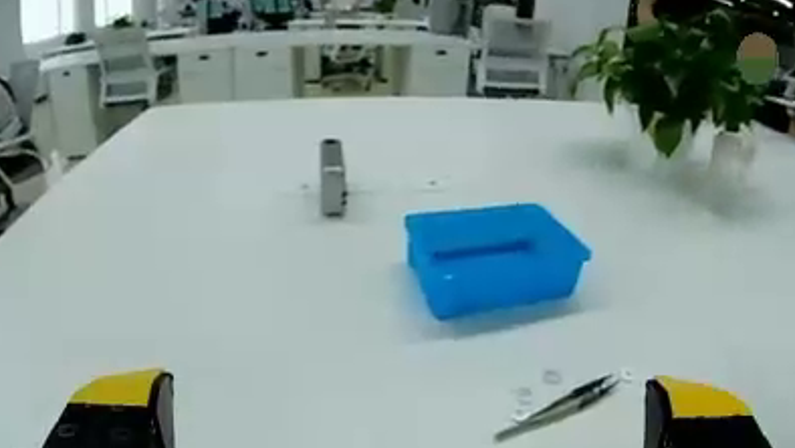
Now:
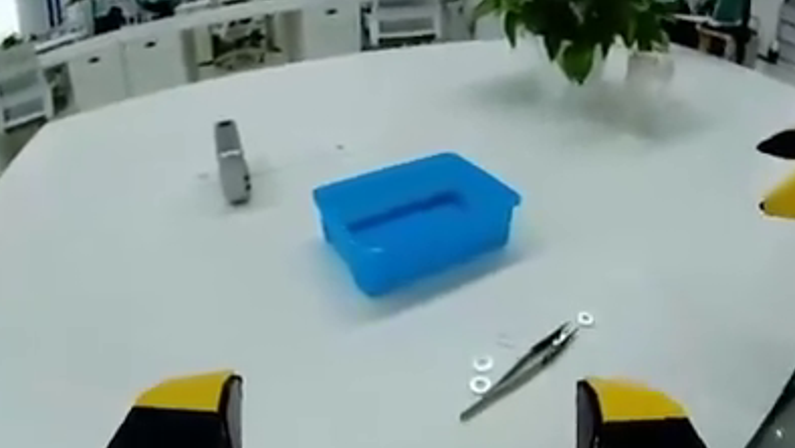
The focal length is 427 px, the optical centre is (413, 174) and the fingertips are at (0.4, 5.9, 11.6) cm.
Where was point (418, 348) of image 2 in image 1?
[471, 372]
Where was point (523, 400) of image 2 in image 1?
[556, 434]
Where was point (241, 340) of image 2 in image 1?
[302, 342]
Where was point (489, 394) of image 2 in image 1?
[526, 423]
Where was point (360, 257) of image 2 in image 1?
[436, 284]
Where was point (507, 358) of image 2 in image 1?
[549, 393]
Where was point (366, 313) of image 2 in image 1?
[431, 336]
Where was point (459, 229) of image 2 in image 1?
[530, 273]
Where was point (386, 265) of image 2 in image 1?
[458, 295]
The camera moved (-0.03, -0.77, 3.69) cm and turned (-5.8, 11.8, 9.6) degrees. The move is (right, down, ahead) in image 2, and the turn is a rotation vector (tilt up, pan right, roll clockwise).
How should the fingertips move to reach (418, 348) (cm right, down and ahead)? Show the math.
In image 1: (471, 372)
Lens distortion: too large to triangulate
Depth ~ 30.6 cm
Right of the camera ~ 0.4 cm
Down from the camera ~ 13.2 cm
Offset = (right, down, depth) - fingertips = (0.4, 13.2, 30.6) - (0.4, 5.9, 11.6) = (0.0, 7.3, 19.0) cm
Between the fingers? no
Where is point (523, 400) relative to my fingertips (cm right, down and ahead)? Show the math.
In image 1: (556, 434)
Lens distortion: too large to triangulate
Depth ~ 26.0 cm
Right of the camera ~ 7.6 cm
Down from the camera ~ 15.7 cm
Offset = (right, down, depth) - fingertips = (7.6, 15.7, 26.0) - (0.4, 5.9, 11.6) = (7.2, 9.8, 14.4) cm
Between the fingers? no
